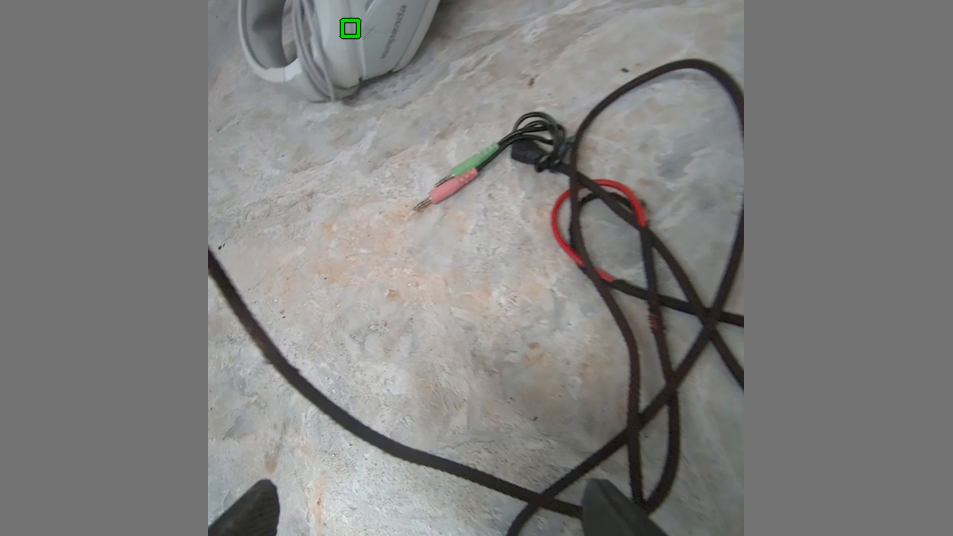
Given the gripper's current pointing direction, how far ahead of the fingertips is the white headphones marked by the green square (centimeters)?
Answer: 23.3 cm.
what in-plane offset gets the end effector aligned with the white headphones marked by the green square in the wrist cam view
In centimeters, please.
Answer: 5.2 cm to the left / 14.3 cm up.
